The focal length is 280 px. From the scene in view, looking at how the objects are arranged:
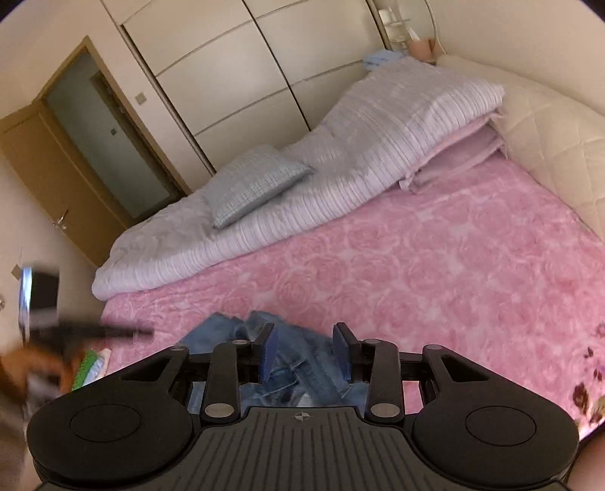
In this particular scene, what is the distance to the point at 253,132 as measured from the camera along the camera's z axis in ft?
6.141

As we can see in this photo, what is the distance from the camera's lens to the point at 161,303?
1.079m

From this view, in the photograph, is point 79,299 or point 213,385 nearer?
point 213,385

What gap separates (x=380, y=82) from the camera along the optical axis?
1072 millimetres

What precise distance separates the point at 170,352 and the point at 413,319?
65.0cm

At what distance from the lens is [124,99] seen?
155.4 centimetres

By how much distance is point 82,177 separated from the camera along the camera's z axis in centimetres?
194.9

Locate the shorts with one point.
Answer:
[299, 363]

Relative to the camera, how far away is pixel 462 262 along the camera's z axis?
670mm

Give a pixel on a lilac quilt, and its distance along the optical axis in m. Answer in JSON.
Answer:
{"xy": [303, 189], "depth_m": 0.955}

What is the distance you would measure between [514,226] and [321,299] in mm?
616

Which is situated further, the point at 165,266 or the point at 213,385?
the point at 165,266

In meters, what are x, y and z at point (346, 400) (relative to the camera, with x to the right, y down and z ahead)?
(0.103, 0.306, 0.558)

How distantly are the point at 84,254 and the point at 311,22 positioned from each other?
242.8 cm

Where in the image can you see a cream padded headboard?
[548,132]

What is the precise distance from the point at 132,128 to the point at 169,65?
129.3 centimetres

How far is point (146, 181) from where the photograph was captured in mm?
2825

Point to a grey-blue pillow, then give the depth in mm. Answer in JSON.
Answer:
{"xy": [257, 181], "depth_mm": 1023}

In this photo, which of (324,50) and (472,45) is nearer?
(472,45)

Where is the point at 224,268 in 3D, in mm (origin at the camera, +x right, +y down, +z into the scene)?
(-261, 30, 969)

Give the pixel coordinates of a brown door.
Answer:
(57,170)

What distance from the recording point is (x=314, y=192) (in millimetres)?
941
